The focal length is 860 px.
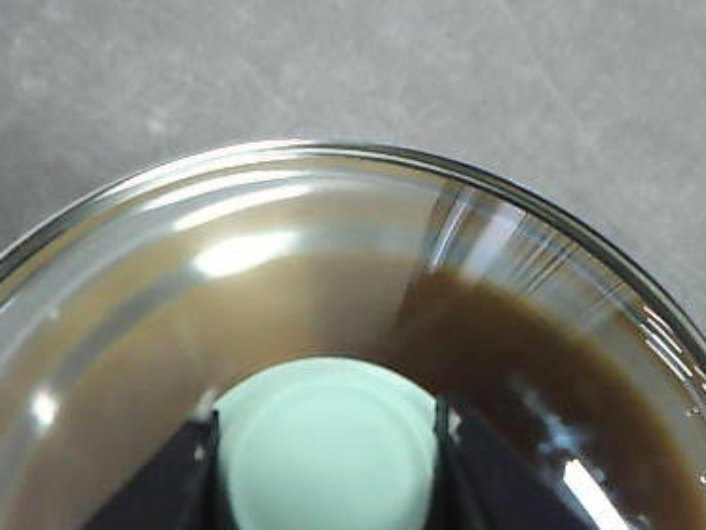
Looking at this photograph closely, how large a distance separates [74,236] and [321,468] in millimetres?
82

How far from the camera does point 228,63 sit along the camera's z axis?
0.384m

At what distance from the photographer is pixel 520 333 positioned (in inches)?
6.82

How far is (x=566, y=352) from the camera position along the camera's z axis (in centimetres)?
17.0

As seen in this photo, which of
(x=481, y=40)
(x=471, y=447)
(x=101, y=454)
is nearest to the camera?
(x=471, y=447)

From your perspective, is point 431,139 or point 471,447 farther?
point 431,139

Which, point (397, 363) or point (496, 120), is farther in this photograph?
point (496, 120)

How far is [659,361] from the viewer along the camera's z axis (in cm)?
16.3

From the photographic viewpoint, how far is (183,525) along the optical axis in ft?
0.304

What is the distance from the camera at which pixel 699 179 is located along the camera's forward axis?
361 mm

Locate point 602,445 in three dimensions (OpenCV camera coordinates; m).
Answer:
(0.047, 0.034, 0.166)

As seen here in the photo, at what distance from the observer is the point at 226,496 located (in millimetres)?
106

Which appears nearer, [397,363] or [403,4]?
[397,363]

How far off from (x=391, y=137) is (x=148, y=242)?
0.700ft

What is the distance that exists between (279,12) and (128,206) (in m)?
0.254

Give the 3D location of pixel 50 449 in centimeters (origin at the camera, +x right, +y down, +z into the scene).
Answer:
(-5.5, 3.4, 15.8)

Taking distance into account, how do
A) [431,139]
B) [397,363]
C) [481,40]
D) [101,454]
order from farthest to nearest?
1. [481,40]
2. [431,139]
3. [397,363]
4. [101,454]

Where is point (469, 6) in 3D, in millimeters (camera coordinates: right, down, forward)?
(55, -122, 402)

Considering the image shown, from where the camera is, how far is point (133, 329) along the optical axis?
0.545 ft

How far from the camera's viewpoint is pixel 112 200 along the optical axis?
16.8cm

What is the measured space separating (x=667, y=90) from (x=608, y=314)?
248mm

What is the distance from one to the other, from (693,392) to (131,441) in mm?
104

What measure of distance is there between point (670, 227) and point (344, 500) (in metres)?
0.280
